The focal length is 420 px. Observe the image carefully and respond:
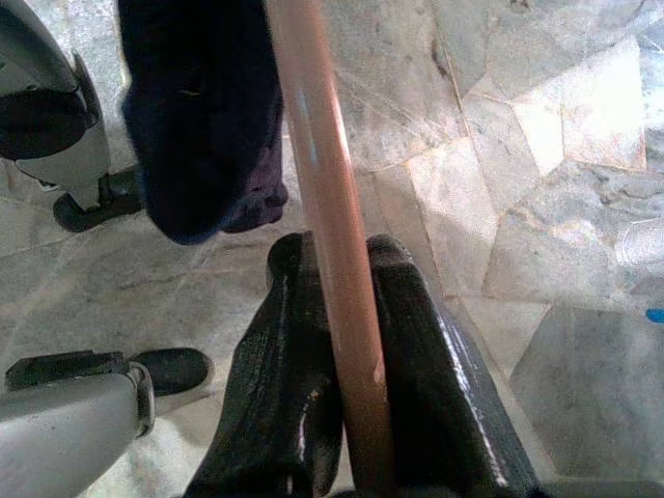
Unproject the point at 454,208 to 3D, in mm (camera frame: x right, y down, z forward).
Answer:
(237, -69, 816)

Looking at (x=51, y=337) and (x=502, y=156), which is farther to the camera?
(x=502, y=156)

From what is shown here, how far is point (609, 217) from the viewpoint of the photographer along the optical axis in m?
0.884

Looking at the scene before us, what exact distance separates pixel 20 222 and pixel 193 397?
384 millimetres

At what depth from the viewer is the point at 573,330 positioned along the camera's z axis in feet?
2.705

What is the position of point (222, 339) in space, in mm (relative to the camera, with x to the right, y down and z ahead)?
(-178, 155, 682)

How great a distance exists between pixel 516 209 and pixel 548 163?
5.24 inches

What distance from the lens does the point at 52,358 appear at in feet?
1.110

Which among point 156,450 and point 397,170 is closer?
point 156,450

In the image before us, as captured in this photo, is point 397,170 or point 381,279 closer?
point 381,279

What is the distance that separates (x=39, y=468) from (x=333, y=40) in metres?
0.820

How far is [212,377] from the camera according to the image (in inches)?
26.37

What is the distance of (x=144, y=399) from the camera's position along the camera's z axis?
0.369 m

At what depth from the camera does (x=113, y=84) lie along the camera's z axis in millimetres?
717

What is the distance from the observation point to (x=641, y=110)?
956mm

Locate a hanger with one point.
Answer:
[321, 156]

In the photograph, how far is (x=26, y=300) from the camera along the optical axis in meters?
0.637

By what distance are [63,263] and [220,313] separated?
25.3 cm
